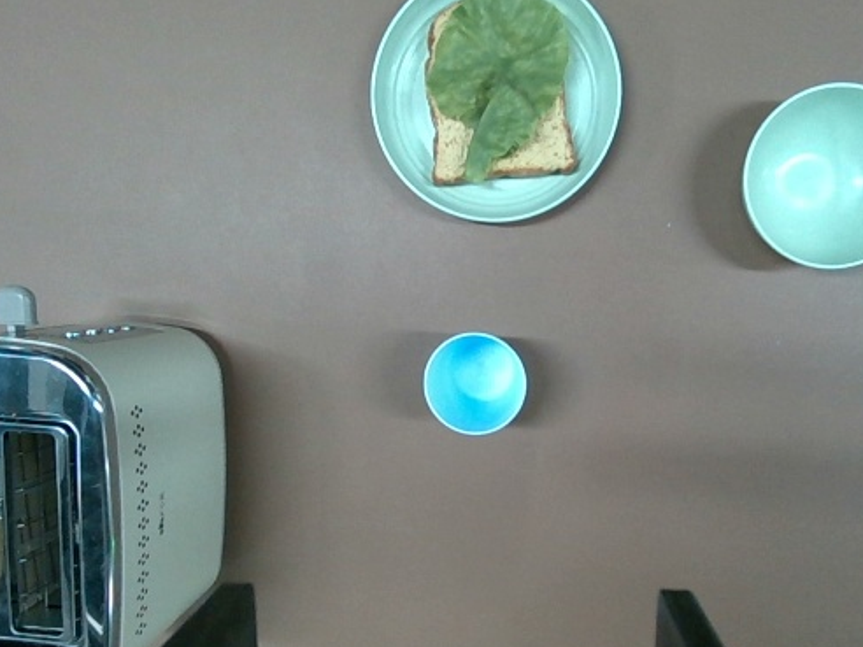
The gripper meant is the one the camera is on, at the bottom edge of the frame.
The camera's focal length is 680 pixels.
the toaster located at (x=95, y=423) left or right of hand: left
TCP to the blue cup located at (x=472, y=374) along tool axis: 16.8 inches
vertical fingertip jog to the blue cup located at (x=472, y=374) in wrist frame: 0.8 inches up
